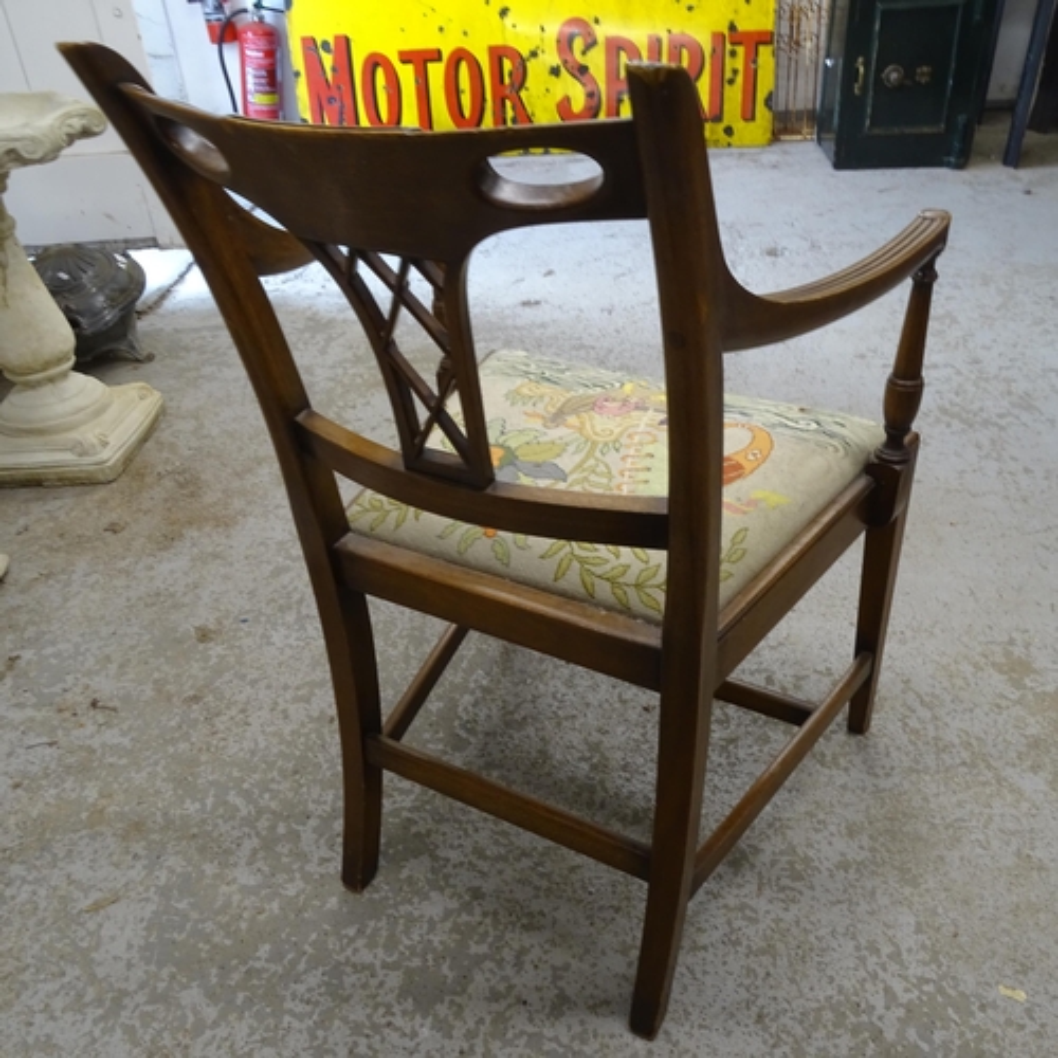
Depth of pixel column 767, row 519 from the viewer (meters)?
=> Looks like 1.532 m.
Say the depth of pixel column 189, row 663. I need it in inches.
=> About 88.4 in from the camera.
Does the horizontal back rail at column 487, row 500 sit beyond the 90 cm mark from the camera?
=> yes
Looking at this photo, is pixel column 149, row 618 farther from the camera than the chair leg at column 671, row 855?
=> yes
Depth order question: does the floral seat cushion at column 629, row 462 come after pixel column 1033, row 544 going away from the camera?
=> no
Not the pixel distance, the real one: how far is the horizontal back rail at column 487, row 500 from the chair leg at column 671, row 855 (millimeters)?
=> Around 440 mm, point to point.
